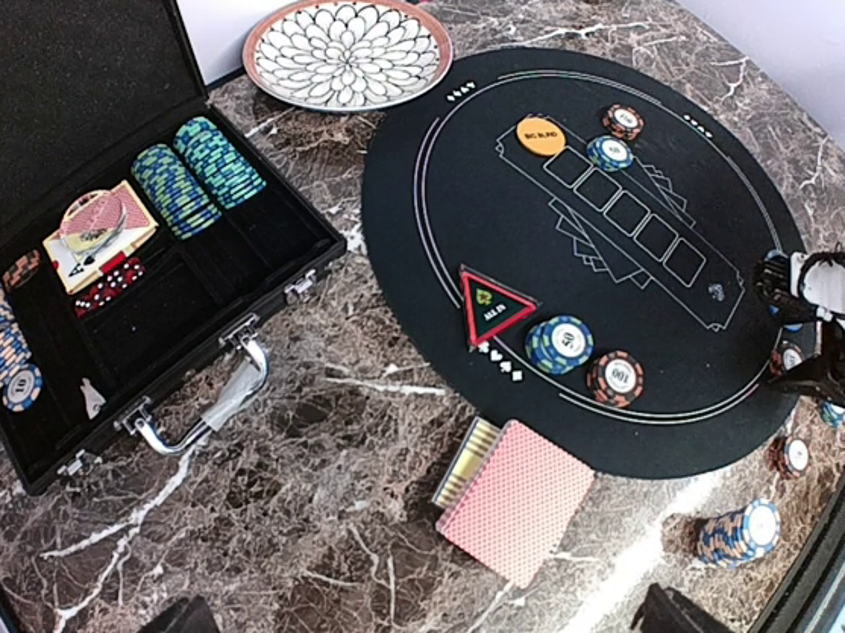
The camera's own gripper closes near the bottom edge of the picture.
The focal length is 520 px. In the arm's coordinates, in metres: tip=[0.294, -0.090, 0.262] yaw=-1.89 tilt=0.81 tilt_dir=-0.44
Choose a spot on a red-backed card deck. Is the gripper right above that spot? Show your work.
Red-backed card deck: pixel (508, 519)
Where the gripper would land: (380, 576)
Offset right in the picture ≈ 0.078 m
Offset up in the picture ≈ 0.034 m
Picture right, in the arm's axes = (cos(yaw), sin(yaw)) = (cos(-1.89), sin(-1.89)) = (-0.314, -0.949)
Picture up, in the arm's axes = (-sin(yaw), cos(yaw)) = (0.949, -0.314)
Move = offset right × picture right + offset up × picture up = 0.078 × (-0.314, -0.949) + 0.034 × (0.949, -0.314) = (0.008, -0.085) m
New position = tip + move = (0.294, -0.090) + (0.008, -0.085) = (0.302, -0.175) m
Length of the move = √(0.008² + (-0.085)²) = 0.085 m
Lined up (within 0.02 m)? 0.085 ≥ 0.02, so no
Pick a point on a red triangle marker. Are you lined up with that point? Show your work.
Red triangle marker: pixel (495, 307)
Where the gripper would land: (380, 576)
Offset right in the picture ≈ 0.086 m
Offset up in the picture ≈ 0.194 m
Picture right, in the arm's axes = (cos(yaw), sin(yaw)) = (cos(-1.89), sin(-1.89)) = (-0.314, -0.949)
Picture up, in the arm's axes = (-sin(yaw), cos(yaw)) = (0.949, -0.314)
Move = offset right × picture right + offset up × picture up = 0.086 × (-0.314, -0.949) + 0.194 × (0.949, -0.314) = (0.157, -0.143) m
New position = tip + move = (0.294, -0.090) + (0.157, -0.143) = (0.451, -0.233) m
Length of the move = √(0.157² + (-0.143)²) = 0.212 m
Lined up (within 0.02 m)? 0.212 ≥ 0.02, so no
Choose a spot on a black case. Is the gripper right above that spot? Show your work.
Black case: pixel (67, 79)
Where the gripper would land: (380, 576)
Offset right in the picture ≈ -0.260 m
Offset up in the picture ≈ 0.334 m
Picture right, in the arm's axes = (cos(yaw), sin(yaw)) = (cos(-1.89), sin(-1.89)) = (-0.314, -0.949)
Picture up, in the arm's axes = (-sin(yaw), cos(yaw)) = (0.949, -0.314)
Move = offset right × picture right + offset up × picture up = -0.260 × (-0.314, -0.949) + 0.334 × (0.949, -0.314) = (0.399, 0.142) m
New position = tip + move = (0.294, -0.090) + (0.399, 0.142) = (0.693, 0.052) m
Length of the move = √(0.399² + 0.142²) = 0.424 m
Lined up (within 0.02 m)? 0.424 ≥ 0.02, so no
